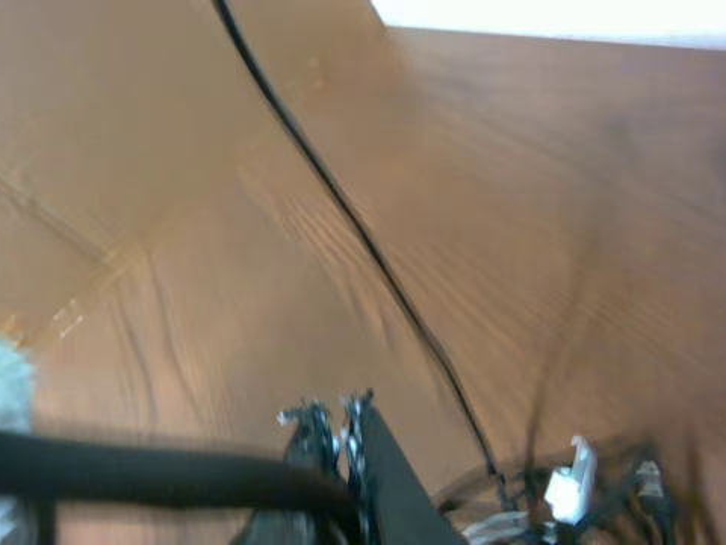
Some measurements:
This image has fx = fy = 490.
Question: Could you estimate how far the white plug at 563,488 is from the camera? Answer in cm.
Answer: Somewhere near 26.6 centimeters.

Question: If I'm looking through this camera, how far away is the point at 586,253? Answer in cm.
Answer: About 34.4 centimeters.

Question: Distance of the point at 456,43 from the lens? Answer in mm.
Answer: 605 millimeters or so.

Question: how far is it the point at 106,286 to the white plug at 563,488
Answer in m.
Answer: 0.718 meters or so.

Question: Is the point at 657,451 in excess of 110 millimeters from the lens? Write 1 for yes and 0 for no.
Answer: 1

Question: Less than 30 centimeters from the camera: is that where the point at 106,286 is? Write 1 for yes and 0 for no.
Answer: 0

